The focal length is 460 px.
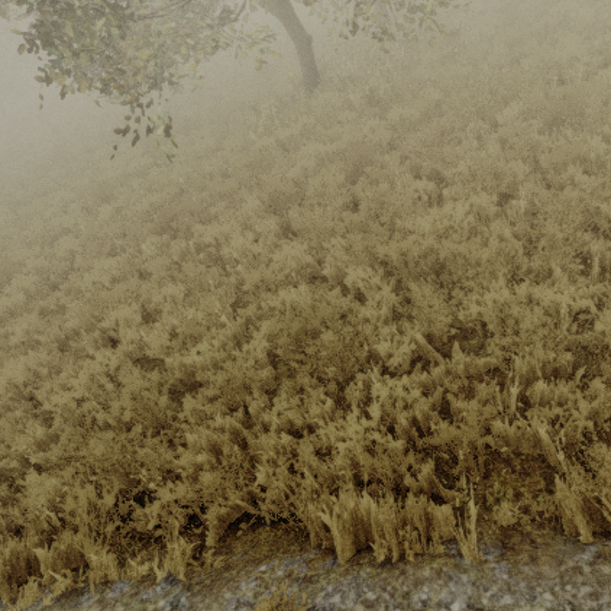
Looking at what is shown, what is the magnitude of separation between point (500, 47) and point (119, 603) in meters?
11.4

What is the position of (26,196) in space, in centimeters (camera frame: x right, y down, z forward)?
(-821, -325, 1357)

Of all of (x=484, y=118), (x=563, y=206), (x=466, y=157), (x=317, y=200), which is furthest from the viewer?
(x=484, y=118)

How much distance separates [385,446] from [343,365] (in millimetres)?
1183

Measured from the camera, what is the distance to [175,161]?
1158 cm

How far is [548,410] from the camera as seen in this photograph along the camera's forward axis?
355 cm

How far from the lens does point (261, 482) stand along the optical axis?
394 centimetres

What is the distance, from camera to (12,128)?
2802 centimetres

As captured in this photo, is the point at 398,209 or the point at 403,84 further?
the point at 403,84

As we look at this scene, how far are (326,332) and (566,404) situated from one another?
221 centimetres

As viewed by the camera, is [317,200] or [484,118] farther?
[484,118]

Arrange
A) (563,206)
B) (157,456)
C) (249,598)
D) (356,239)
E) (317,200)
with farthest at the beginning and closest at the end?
(317,200)
(356,239)
(563,206)
(157,456)
(249,598)

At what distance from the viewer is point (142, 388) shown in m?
5.15

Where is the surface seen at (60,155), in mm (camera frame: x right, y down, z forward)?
(-8786, -5403, 16442)

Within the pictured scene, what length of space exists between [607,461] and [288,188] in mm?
6198

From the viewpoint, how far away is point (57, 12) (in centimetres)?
675

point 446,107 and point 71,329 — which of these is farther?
point 446,107

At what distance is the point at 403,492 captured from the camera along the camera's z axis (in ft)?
11.9

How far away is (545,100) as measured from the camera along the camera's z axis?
23.5 ft

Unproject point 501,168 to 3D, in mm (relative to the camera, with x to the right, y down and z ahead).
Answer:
(2530, -1772, 5890)

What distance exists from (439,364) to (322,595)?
2.28 metres

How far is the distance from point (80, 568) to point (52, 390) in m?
2.90

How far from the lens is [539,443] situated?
363cm
